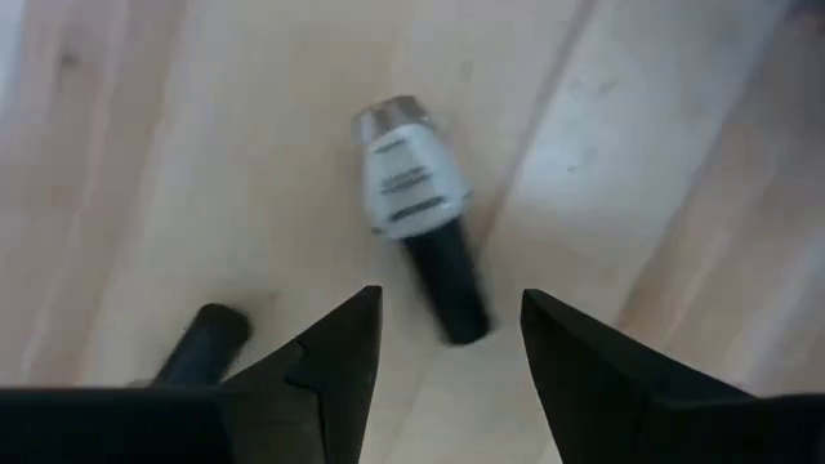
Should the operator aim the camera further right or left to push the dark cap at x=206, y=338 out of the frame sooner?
right
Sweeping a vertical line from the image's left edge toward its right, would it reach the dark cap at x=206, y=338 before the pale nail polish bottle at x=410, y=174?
yes
